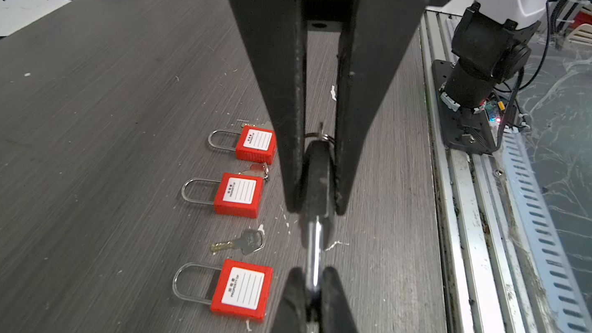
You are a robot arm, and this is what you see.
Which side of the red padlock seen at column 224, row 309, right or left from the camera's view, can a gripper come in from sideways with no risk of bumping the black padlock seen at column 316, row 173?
Left.
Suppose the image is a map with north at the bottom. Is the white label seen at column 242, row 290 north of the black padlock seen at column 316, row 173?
Yes.
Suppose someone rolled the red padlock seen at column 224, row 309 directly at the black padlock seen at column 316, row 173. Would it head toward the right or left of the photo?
Right.
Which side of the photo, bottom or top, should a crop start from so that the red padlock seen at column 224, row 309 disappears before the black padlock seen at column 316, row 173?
Bottom.
